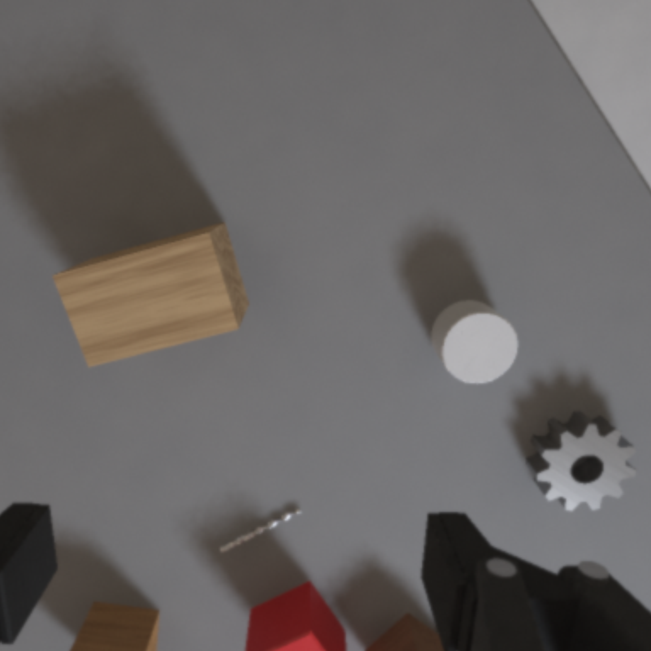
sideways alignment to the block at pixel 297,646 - right 1.3 centimetres
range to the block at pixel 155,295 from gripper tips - 13.1 centimetres
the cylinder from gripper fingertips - 16.5 centimetres
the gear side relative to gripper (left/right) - right
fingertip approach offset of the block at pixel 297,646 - 12.7 centimetres
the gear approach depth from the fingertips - 15.4 centimetres
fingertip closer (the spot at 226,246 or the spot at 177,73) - the spot at 226,246
